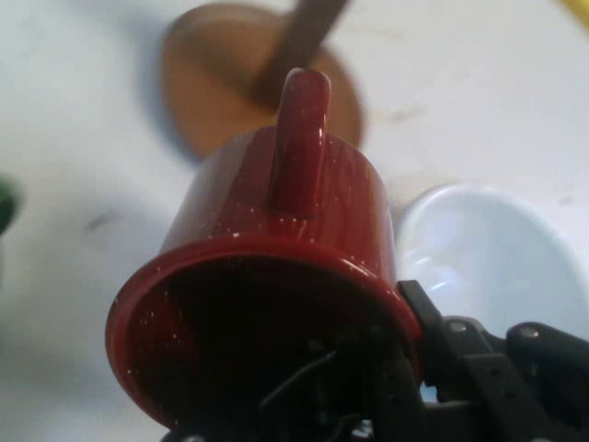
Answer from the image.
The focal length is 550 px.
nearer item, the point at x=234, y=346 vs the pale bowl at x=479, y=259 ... The point at x=234, y=346
